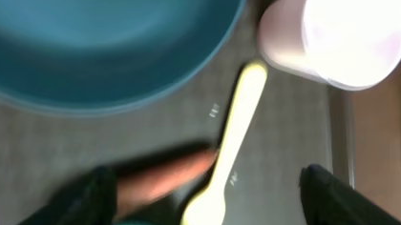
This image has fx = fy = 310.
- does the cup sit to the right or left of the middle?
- Right.
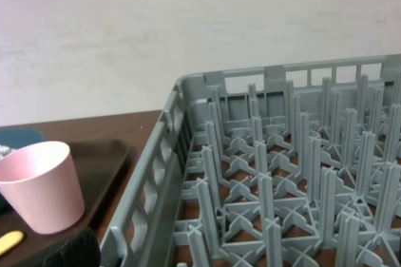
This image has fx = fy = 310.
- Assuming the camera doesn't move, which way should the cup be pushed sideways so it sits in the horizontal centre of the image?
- Right.
